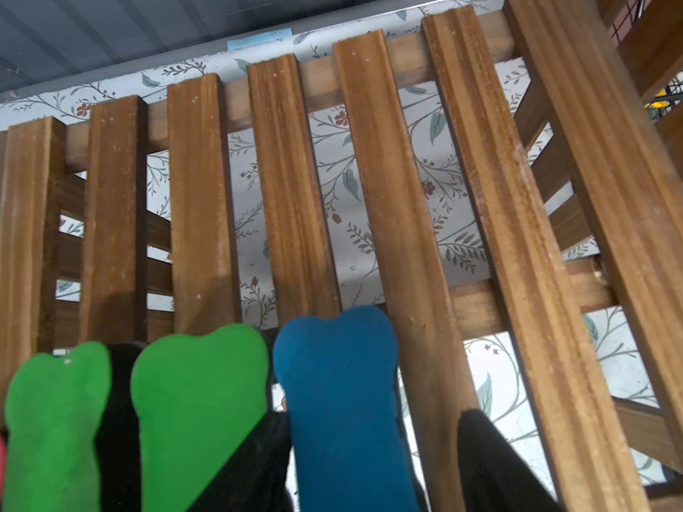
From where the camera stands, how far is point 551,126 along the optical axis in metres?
0.123

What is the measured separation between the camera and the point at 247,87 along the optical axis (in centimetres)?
15.4

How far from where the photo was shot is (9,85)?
41.7cm

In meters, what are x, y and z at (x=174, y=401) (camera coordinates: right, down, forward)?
(-0.050, 0.041, 0.103)

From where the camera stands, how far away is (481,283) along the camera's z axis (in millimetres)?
120

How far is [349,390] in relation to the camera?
9.4 centimetres

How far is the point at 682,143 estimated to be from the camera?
10.4cm

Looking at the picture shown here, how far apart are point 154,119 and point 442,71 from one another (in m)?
0.136

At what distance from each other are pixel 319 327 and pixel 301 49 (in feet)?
1.064

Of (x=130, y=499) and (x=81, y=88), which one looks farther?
(x=81, y=88)

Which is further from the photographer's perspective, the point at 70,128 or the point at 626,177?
the point at 70,128

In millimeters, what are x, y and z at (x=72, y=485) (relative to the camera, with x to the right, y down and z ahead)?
(-78, 62, 102)

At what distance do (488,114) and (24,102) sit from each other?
495 millimetres

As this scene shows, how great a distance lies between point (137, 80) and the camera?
359 mm

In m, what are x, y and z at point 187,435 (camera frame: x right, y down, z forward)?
(-0.045, 0.049, 0.100)

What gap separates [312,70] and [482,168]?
0.089 metres

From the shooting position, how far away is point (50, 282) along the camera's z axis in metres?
0.147

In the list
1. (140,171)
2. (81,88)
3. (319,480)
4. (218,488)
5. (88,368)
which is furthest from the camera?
(81,88)

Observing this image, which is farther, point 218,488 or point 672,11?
point 672,11

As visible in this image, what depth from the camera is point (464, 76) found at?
130mm

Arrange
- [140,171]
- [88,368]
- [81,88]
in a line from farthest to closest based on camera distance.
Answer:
[81,88], [140,171], [88,368]

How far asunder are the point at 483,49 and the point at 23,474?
21.3 cm

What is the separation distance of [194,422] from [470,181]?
0.396ft
